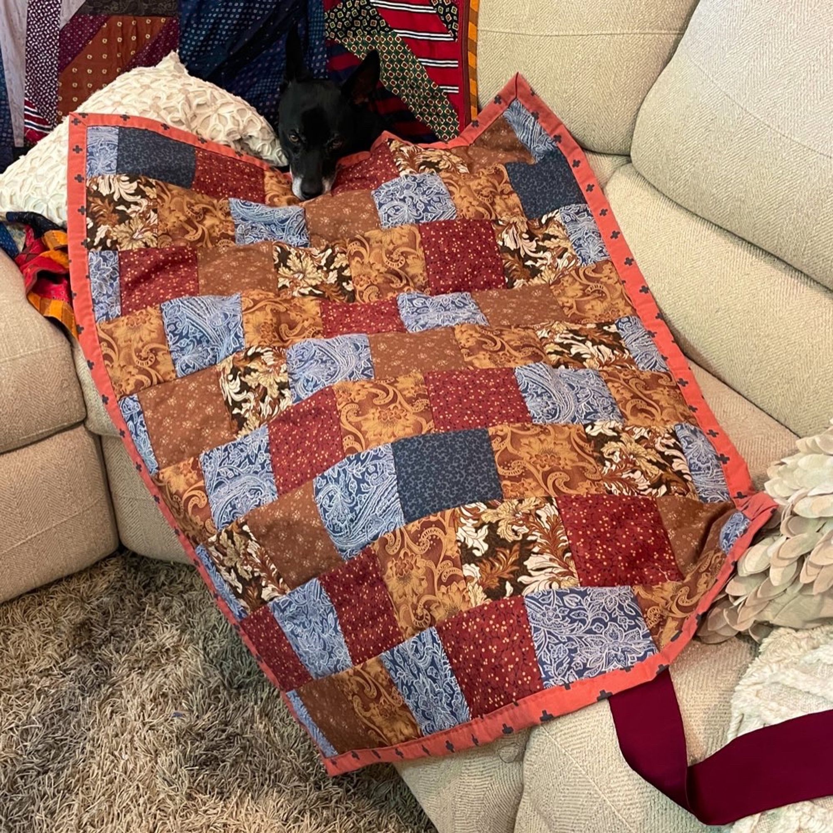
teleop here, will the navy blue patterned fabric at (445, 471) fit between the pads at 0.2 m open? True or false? True.
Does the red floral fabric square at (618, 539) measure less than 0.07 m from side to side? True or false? False.
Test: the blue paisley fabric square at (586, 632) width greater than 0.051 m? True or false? True.
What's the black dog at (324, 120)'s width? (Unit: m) About 0.16 m.
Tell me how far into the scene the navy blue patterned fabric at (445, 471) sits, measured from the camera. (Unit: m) About 1.38 m.
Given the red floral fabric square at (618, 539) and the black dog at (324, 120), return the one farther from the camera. The black dog.
